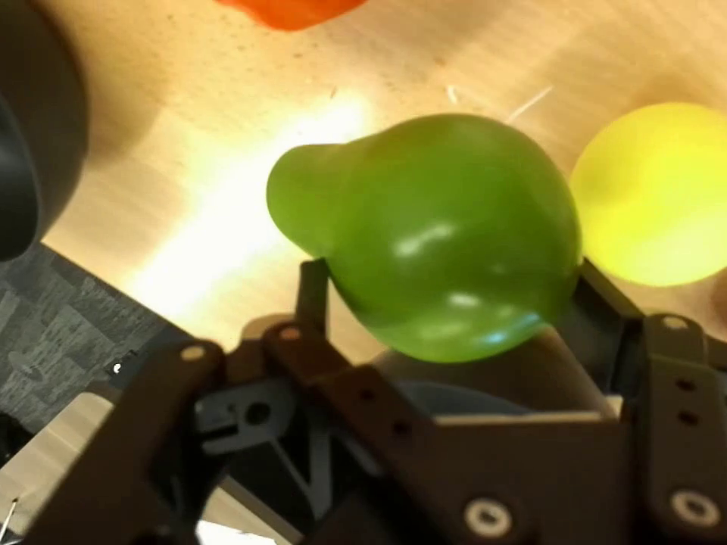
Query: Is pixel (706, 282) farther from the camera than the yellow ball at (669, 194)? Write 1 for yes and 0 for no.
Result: 1
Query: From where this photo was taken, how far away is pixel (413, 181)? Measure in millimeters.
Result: 133 millimeters.
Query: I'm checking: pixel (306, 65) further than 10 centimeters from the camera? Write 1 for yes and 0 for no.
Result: 1
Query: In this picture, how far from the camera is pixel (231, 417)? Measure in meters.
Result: About 0.111 meters from the camera.
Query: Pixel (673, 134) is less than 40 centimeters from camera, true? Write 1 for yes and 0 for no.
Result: 1
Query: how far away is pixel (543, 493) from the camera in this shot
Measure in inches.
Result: Somewhere near 3.2 inches.
